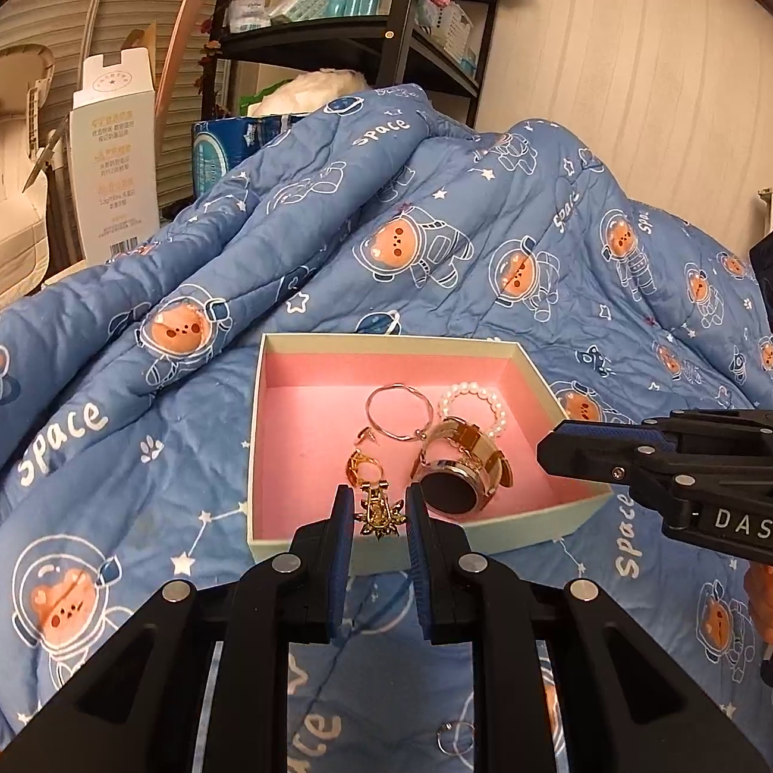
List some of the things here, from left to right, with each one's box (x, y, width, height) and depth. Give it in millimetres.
blue box: [192, 115, 112, 82]; 374 mm
pink box: [248, 334, 363, 241]; 271 mm
wristwatch: [411, 417, 102, 99]; 192 mm
pearl bracelet: [440, 382, 67, 56]; 295 mm

